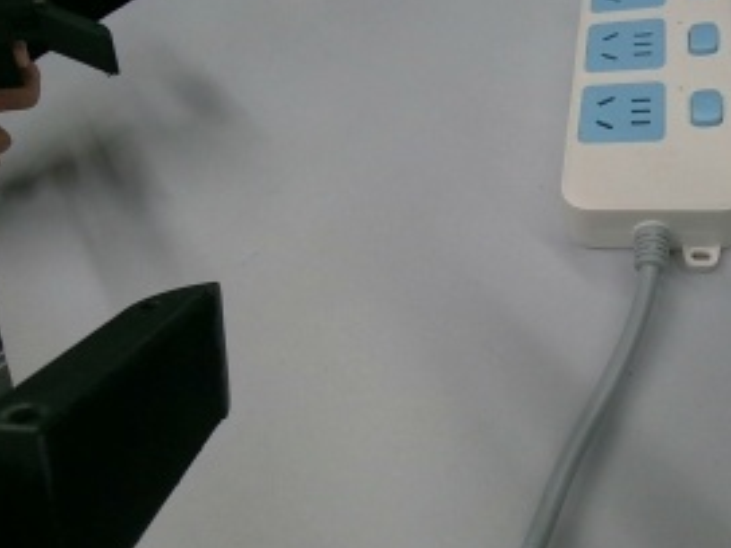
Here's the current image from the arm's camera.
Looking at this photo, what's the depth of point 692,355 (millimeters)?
Somewhere near 197 millimeters.
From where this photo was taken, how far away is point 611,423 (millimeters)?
Its depth is about 197 millimeters.
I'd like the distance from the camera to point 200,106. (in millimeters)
Looks like 398 millimeters.
